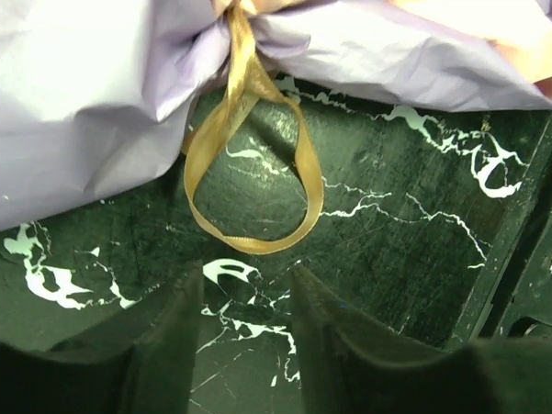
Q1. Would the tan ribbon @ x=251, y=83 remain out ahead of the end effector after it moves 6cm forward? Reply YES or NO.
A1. NO

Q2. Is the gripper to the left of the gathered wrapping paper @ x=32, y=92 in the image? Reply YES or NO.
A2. NO

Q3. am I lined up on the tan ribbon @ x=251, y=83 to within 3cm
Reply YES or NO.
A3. NO

